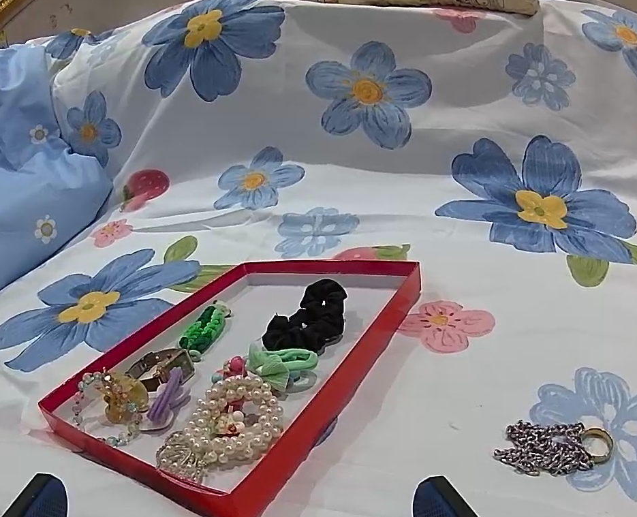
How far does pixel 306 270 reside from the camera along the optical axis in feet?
1.474

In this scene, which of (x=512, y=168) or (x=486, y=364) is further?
(x=512, y=168)

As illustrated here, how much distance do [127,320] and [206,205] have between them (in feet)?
0.950

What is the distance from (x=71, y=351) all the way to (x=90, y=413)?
11.6cm

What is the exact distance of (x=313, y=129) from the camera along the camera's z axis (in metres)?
0.631

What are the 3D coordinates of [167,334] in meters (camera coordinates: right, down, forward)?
(-0.142, 0.070, 0.375)

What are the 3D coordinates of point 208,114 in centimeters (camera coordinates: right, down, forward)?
(-17.4, -25.2, 67.3)

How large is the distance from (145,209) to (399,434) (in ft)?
2.057

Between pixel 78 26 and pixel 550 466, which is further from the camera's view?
pixel 78 26

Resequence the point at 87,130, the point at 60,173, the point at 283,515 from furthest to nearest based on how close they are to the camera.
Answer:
the point at 87,130 → the point at 60,173 → the point at 283,515

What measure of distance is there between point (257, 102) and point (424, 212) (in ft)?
1.033

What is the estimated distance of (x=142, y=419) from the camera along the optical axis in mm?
257

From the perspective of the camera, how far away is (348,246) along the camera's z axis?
49.9 centimetres

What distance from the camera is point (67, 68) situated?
0.786 m

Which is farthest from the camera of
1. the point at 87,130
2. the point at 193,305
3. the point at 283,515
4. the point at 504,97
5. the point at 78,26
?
the point at 78,26

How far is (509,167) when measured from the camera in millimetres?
562

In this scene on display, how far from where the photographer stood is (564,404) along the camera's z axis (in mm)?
224

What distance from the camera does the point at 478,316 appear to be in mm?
330

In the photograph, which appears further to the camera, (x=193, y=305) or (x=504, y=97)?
(x=504, y=97)

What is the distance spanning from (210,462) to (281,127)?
0.545 m

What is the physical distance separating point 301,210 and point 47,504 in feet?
1.757

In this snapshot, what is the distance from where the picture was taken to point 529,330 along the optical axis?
30.2 centimetres

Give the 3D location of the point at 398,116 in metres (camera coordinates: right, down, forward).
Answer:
(0.122, -0.212, 0.592)
